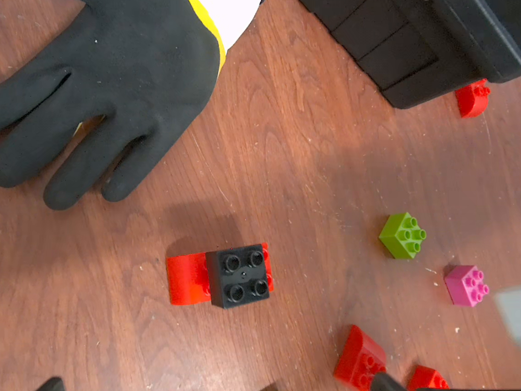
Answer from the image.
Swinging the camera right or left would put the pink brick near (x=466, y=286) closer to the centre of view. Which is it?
right

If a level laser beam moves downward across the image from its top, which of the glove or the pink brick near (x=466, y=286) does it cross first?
the glove

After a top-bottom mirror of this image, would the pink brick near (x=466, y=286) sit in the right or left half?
right

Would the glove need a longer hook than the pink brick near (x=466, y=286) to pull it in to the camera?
no

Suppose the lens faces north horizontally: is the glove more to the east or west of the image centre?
west

